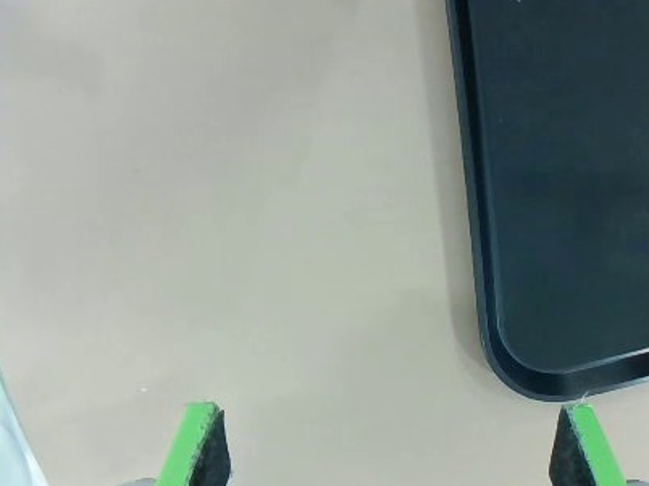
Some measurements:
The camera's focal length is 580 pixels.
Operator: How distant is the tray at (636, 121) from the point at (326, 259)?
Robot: Roughly 196mm in a straight line.
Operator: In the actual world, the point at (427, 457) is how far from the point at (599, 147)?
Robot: Around 219mm, point to point.
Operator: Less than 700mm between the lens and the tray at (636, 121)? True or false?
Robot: true
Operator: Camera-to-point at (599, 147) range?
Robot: 303mm or so.
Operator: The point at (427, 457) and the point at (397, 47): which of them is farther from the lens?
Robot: The point at (427, 457) is the more distant one.
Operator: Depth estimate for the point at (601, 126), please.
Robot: It's 300mm away.
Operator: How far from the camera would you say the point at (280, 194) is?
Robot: That's 308mm.
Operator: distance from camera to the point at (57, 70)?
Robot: Its depth is about 288mm.
